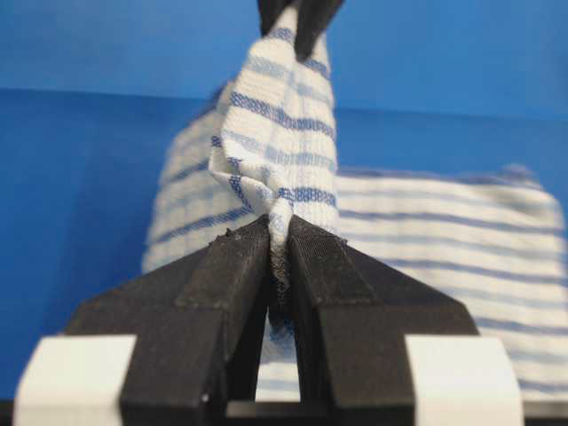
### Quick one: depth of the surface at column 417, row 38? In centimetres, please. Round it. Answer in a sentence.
The surface at column 417, row 38 lies at roughly 36 cm from the camera.

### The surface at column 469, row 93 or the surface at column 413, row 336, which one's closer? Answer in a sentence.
Between the surface at column 413, row 336 and the surface at column 469, row 93, the one more in the foreground is the surface at column 413, row 336.

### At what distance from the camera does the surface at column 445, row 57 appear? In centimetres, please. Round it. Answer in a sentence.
The camera sees the surface at column 445, row 57 at a depth of 35 cm.

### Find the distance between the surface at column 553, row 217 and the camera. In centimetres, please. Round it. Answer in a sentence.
In this image, the depth of the surface at column 553, row 217 is roughly 29 cm.

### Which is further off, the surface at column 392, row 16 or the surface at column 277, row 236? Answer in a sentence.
Comparing the surface at column 392, row 16 with the surface at column 277, row 236, the object at greater depth is the surface at column 392, row 16.

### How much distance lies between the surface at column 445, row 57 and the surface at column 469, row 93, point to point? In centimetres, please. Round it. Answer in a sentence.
Between the surface at column 445, row 57 and the surface at column 469, row 93, the distance is 3 cm.

